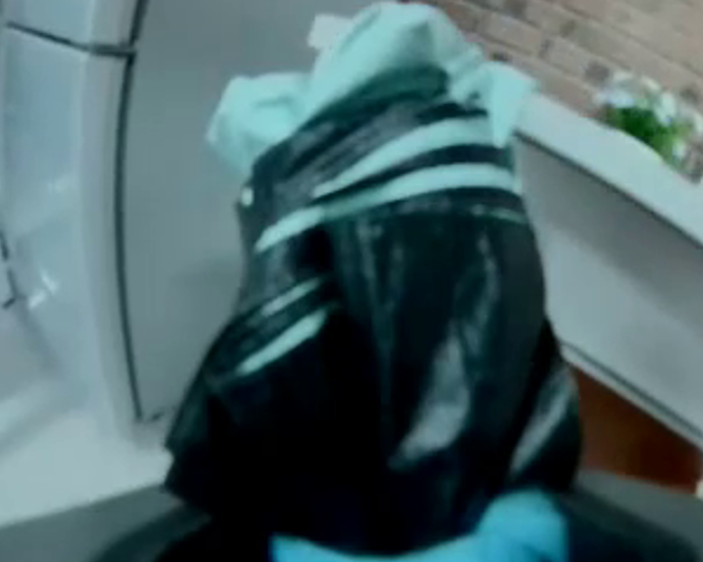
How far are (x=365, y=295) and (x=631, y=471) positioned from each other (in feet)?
0.883

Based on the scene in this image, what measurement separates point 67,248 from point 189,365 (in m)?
0.368

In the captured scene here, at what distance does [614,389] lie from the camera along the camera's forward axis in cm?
16.5

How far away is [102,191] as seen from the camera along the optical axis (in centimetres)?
36.3

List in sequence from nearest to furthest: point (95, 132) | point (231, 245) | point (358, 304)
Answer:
point (358, 304)
point (95, 132)
point (231, 245)

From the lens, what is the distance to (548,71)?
540mm

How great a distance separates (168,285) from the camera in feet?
1.754

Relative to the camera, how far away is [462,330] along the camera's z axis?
0.265 ft

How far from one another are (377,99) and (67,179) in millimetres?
429

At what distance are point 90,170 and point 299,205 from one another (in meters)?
0.382

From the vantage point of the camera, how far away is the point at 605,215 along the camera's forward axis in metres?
0.137

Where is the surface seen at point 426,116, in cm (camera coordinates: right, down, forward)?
(2.0, -4.4, 8.9)

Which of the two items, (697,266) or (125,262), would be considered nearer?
(697,266)

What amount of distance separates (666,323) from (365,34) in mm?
180

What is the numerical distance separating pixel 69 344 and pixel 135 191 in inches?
13.60

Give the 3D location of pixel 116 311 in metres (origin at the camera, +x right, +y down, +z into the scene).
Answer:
(-0.340, 0.043, 0.469)

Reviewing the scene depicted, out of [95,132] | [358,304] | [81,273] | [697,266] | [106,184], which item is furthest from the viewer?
[81,273]

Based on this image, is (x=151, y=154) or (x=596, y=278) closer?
(x=596, y=278)

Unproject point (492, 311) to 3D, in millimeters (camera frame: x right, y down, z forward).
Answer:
(33, 7, 79)

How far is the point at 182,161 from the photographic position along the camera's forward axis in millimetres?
434

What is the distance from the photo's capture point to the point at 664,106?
0.392 meters

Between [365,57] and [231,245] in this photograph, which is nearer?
[365,57]

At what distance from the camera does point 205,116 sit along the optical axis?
1.390 feet
